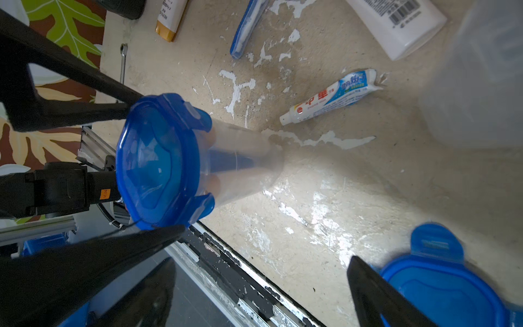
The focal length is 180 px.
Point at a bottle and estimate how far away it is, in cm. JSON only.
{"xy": [167, 34], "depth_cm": 32.2}
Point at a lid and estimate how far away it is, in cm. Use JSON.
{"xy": [157, 150], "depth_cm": 11.4}
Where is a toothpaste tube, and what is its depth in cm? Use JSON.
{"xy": [342, 94], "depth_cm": 18.4}
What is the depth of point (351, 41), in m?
0.19
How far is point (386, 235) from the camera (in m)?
0.18
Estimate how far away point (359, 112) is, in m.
0.19
